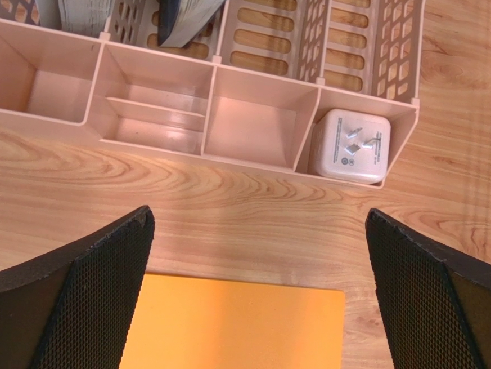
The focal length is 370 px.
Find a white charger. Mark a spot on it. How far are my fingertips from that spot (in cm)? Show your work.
Where the fingertips would meet: at (258, 216), depth ≈ 14.9 cm
White charger: at (351, 134), depth ≈ 30.2 cm
Ahead = object depth − fingertip depth = 30.2 − 14.9 = 15.3 cm
Right of the fingertips ≈ 7.6 cm
Down from the fingertips ≈ -4.8 cm
Straight-line distance = √(ahead² + right² + down²) = √(15.3² + 7.6² + (-4.8)²) = 17.7 cm
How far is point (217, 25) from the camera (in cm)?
35.2
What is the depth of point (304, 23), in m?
0.369
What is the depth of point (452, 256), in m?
0.095
